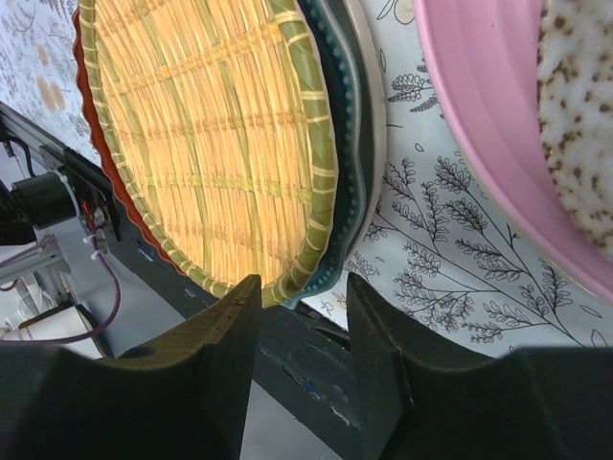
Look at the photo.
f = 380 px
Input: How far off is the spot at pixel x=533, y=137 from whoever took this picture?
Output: around 9.9 cm
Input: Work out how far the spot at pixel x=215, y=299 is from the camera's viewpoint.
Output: around 33.3 cm
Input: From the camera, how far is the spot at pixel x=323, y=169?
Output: around 11.7 cm
